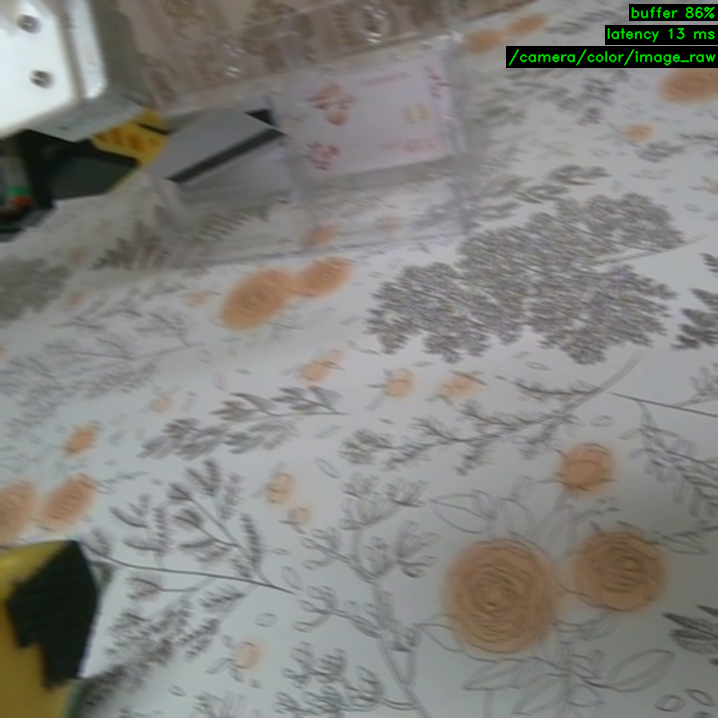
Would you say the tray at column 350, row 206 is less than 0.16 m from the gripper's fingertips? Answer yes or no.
No.
